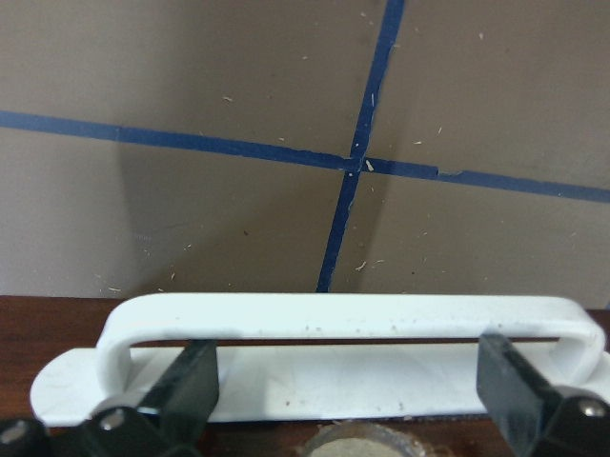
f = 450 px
- Find the gripper displacement, left-right and up-down in the camera view, that aligns it with the white bar handle. Give it in centimetres. Use a full sentence.
- Relative to where the gripper currently aims, the white bar handle lies 5.8 cm to the left and 1.6 cm up.
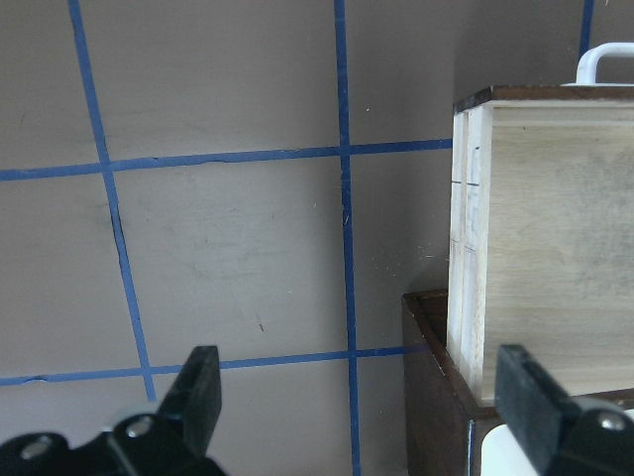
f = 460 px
- Find the gripper displacement, left-right and up-down in the camera view, that aligns it with the white bar handle. Give it in centimetres. Use a full sentence.
- Relative to where the gripper currently aims, the white bar handle lies 19.1 cm to the right and 13.3 cm up.
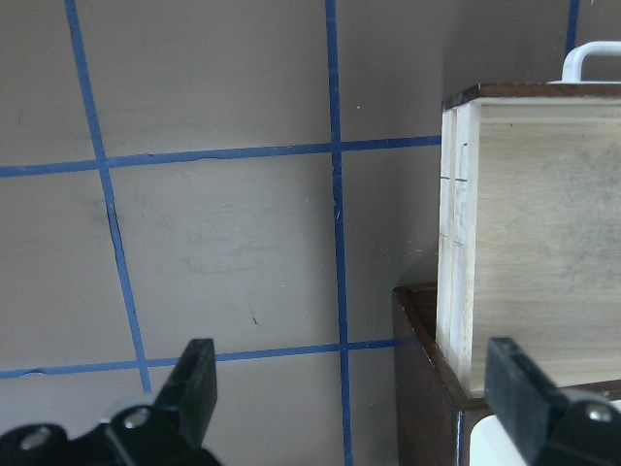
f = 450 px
- Find the gripper displacement, left-right and up-down in the camera view, that aligns it with the white bar handle. Give it in centimetres. Use a full sentence.
- Relative to where the gripper currently aims, the white bar handle lies 19.0 cm to the right and 13.4 cm up.
